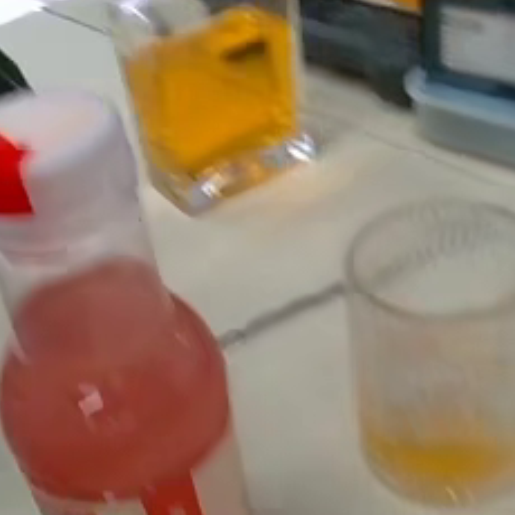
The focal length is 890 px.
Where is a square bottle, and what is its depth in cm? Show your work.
Pixel: (216, 72)
Edge pixels: (129, 88), (299, 41)
Apparent size = sqrt((299 - 129)^2 + (88 - 41)^2) = 176 px
Physical size: about 9.8 cm
Distance = focal length * physical size / apparent size = 890 * 9.8 / 176 = 49.6 cm
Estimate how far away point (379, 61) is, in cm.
54.4
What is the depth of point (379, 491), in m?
0.340
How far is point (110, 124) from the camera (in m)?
0.194
